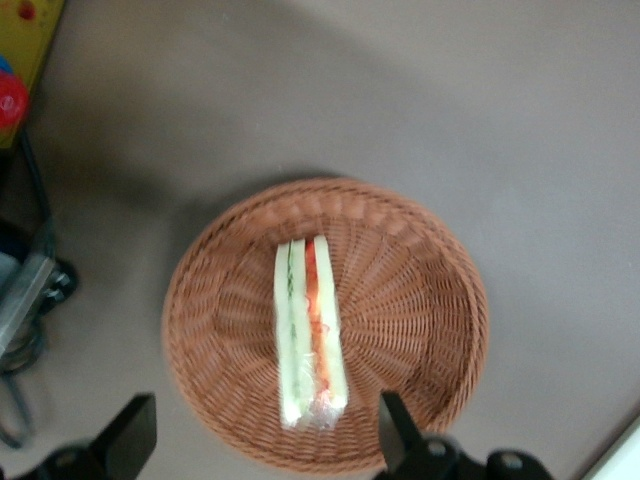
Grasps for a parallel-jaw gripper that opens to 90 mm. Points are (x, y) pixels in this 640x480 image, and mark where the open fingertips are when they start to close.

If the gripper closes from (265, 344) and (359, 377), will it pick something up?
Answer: Yes

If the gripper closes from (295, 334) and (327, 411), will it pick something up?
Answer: No

